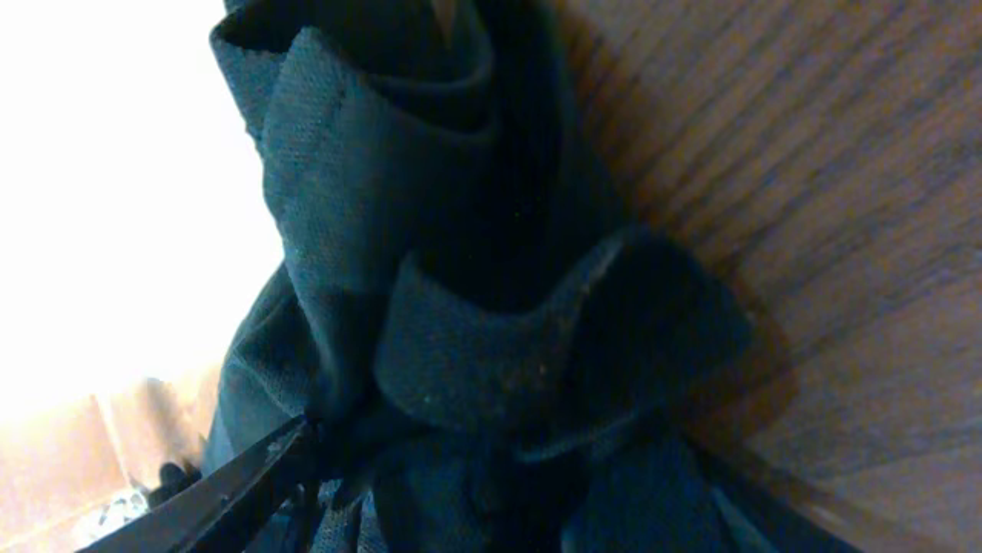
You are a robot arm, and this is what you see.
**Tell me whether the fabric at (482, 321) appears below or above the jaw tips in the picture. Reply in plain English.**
In the picture, the fabric at (482, 321) is above the jaw tips.

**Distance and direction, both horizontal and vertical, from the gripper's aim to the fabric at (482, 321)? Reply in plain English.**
To line the gripper up with the fabric, it should move 0 mm to the left and 36 mm up.

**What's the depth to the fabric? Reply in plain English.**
Along the camera's viewing axis, the fabric is 69 mm out.

